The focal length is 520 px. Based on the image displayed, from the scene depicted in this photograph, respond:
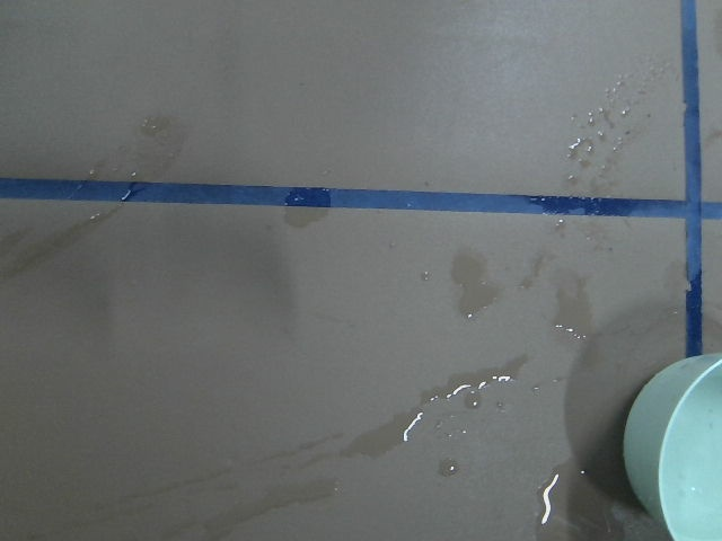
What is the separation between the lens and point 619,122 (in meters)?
0.298

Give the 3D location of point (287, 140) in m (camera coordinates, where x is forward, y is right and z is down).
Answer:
(0.271, -0.038, -0.069)

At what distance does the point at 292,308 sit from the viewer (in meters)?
0.270

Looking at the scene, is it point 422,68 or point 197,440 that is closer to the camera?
point 197,440

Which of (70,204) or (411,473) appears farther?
(411,473)

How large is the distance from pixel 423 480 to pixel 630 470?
0.113m

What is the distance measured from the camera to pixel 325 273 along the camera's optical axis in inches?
10.74

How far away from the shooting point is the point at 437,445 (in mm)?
279

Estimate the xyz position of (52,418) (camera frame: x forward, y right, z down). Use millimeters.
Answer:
(252, -149, 70)

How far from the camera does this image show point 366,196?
27.7cm

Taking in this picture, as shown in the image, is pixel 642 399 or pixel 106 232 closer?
pixel 106 232

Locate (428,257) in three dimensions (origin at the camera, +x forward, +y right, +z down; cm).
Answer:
(28.1, 3.6, -0.9)

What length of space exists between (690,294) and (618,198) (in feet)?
0.232

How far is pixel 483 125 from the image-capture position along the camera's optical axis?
11.29 inches

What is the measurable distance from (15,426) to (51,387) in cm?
2.5

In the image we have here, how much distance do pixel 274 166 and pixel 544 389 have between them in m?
0.189

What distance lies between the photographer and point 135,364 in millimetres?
258

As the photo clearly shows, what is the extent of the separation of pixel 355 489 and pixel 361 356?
0.069 m

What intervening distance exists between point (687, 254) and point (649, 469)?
0.411 ft

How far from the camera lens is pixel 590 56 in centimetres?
29.7

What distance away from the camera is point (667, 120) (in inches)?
11.92
